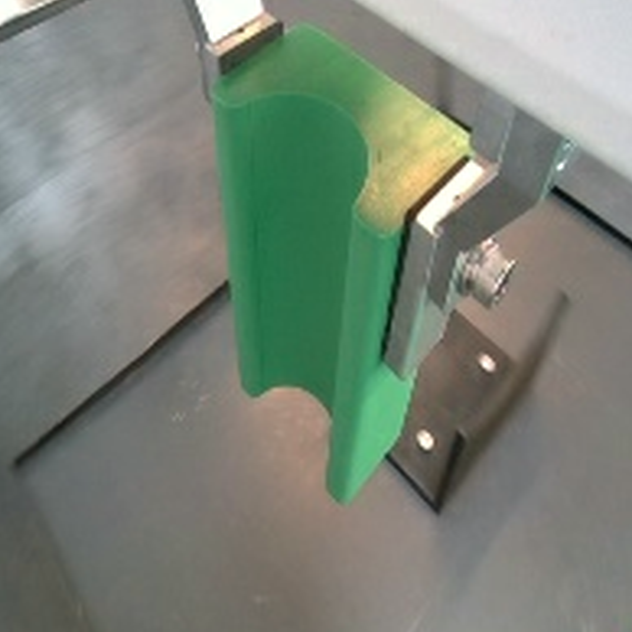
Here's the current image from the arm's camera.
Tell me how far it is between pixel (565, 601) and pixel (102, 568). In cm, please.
30
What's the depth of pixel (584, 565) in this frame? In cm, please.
33
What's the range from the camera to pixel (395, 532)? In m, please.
0.34
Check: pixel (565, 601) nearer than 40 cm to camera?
Yes.
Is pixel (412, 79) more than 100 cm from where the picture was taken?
No.
